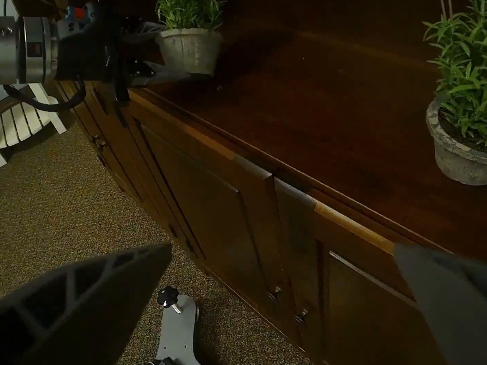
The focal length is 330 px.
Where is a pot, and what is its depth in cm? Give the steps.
Position in the image: (188, 52)
Endpoints: (161, 54), (219, 52)
Size in pixels = √((219 − 161)² + (54 − 52)²) = 58 px
True size ≈ 8.1 cm
Distance = focal length × true size ÷ size in pixels = 330 × 8.1 ÷ 58 = 46.1 cm
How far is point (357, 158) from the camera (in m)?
0.355
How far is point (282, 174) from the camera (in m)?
0.360
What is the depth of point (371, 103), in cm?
42.3
